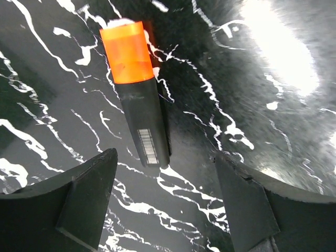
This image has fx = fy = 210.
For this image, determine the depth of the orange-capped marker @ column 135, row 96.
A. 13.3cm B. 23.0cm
A

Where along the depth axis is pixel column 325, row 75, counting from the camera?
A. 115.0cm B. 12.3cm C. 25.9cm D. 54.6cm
B

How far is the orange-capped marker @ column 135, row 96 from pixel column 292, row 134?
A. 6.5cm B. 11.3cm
B

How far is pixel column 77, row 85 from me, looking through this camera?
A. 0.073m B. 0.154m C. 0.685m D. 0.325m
B

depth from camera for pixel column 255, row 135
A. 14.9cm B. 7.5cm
A

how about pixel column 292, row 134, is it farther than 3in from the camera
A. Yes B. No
A

